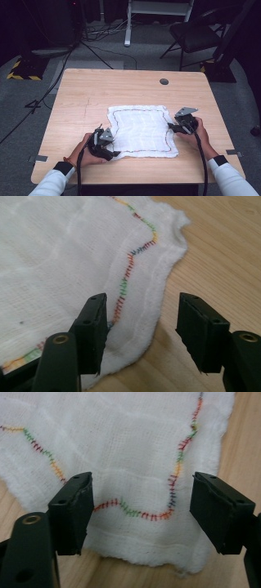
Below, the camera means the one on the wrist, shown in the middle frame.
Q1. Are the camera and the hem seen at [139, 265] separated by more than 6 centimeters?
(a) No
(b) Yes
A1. b

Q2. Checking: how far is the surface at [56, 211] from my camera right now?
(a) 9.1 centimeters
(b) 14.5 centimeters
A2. b

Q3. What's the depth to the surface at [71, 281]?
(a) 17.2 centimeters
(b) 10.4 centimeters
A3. b

